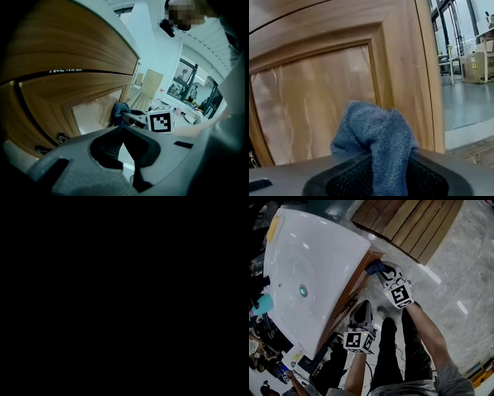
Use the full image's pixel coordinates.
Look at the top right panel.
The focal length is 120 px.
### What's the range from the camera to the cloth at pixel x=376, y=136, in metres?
0.080 m.

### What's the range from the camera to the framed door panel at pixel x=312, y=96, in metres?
0.131 m.

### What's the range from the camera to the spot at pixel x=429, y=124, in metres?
0.112 m.

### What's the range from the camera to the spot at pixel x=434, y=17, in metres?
4.199 m.

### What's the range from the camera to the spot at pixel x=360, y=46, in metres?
0.115 m.

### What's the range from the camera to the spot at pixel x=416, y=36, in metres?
0.102 m.

